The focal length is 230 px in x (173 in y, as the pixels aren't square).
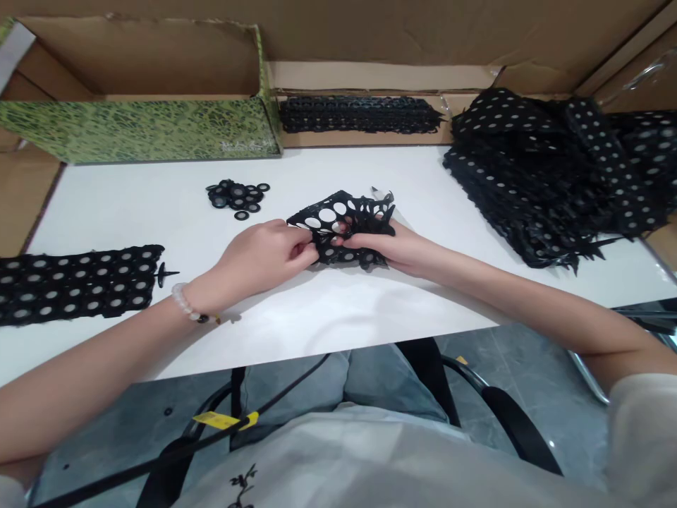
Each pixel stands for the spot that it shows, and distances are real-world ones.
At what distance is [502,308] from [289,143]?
443mm

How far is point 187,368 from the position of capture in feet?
0.81

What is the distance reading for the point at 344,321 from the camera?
26.8 centimetres

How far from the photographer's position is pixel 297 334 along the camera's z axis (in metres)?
0.26

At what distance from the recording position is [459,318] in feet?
0.90

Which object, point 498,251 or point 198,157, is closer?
point 498,251

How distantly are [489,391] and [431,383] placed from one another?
0.399 feet

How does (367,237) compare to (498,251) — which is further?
(498,251)

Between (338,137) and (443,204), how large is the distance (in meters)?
0.24

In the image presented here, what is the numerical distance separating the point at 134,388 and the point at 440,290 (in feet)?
3.69

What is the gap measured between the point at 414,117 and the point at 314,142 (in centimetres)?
20.7

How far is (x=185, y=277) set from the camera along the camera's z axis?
0.938 ft

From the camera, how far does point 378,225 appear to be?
0.23 metres

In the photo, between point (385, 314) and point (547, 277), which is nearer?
point (385, 314)

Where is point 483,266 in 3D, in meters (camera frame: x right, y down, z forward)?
(0.151, 0.018, 0.229)

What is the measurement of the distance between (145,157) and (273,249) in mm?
301

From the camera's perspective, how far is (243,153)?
0.36m

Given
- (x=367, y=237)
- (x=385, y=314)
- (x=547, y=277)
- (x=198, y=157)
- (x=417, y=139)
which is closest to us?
(x=367, y=237)

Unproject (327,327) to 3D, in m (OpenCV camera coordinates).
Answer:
(-0.012, 0.113, 0.263)

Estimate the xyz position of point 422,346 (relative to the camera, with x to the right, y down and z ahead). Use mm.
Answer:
(188, 273, 501)

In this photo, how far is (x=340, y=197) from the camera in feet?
0.81

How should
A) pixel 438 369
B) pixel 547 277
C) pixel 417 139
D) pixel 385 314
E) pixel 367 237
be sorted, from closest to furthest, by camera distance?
pixel 367 237
pixel 385 314
pixel 547 277
pixel 417 139
pixel 438 369

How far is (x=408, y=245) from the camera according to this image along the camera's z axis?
229 millimetres
